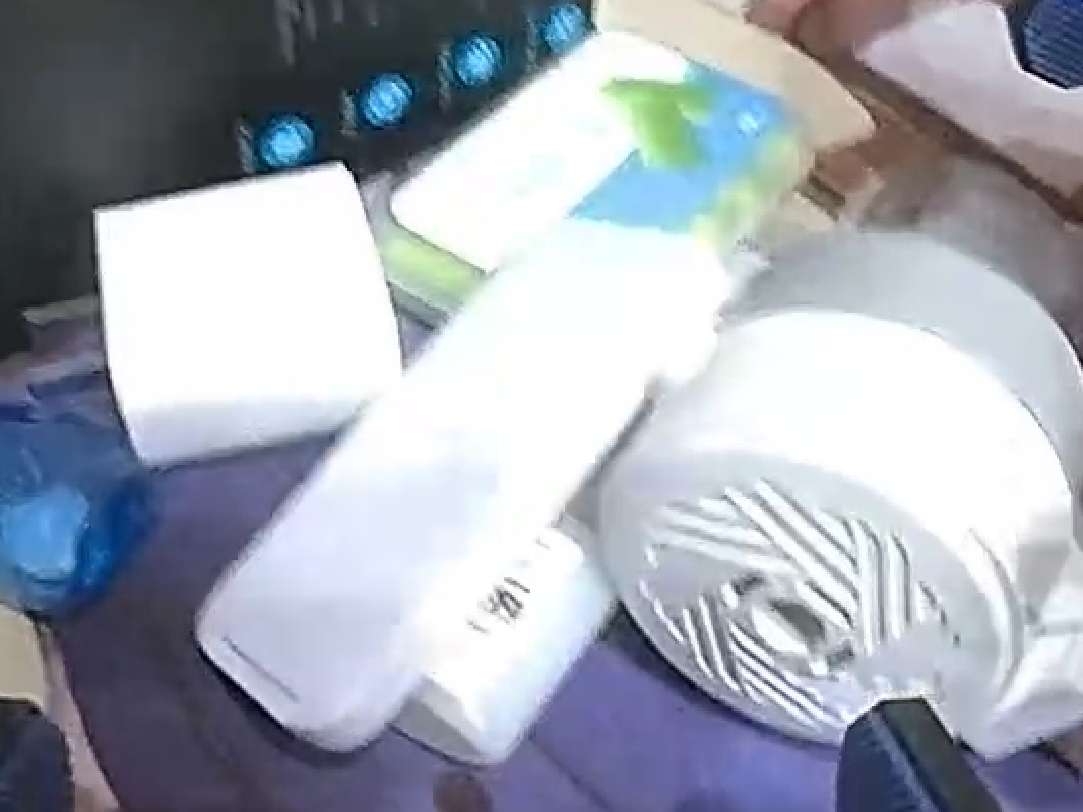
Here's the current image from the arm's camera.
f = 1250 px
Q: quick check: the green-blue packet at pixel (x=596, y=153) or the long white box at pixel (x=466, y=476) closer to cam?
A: the long white box
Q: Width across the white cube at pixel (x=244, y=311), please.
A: 4.3 centimetres
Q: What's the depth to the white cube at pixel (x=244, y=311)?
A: 18.0 centimetres
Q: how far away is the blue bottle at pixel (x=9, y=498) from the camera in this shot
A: 17.5 centimetres
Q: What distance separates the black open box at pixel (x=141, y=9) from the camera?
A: 18.2 centimetres
